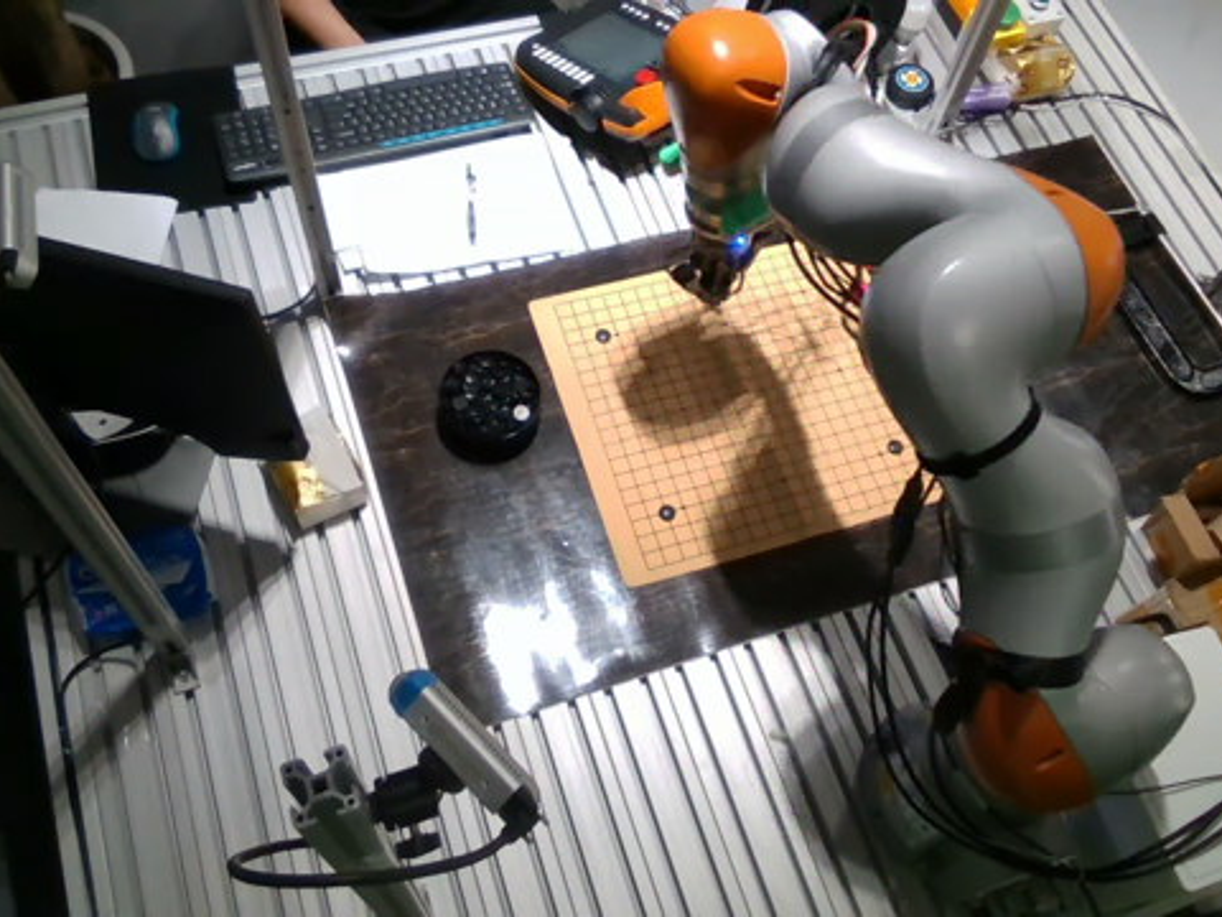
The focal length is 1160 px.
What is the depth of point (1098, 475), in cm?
91.1
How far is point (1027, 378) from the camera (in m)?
0.882
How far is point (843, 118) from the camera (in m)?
0.988
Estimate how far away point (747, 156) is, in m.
1.179
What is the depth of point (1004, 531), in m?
0.923
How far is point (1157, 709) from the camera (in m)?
0.976
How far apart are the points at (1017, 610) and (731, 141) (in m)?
0.532
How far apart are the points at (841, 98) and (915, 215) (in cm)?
13.3
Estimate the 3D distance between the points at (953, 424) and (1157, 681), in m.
0.317
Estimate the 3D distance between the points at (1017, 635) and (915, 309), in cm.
28.8
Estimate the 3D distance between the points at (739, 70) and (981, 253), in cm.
35.4
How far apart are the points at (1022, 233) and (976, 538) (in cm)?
25.0
